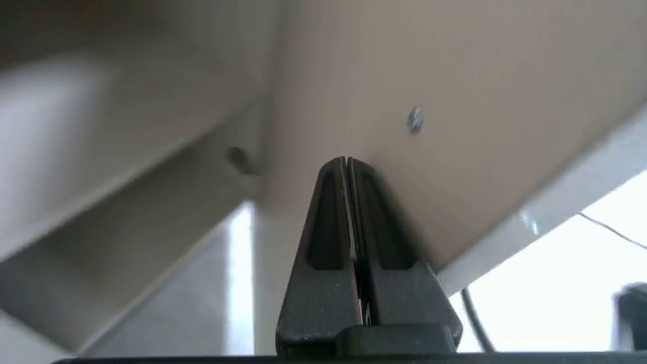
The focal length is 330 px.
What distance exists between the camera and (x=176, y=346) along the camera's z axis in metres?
0.638

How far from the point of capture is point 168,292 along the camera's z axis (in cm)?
67.1

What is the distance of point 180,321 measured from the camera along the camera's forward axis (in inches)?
26.05

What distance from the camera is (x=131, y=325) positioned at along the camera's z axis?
620 millimetres

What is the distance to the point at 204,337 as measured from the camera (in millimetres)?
667

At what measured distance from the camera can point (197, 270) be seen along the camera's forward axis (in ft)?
2.281
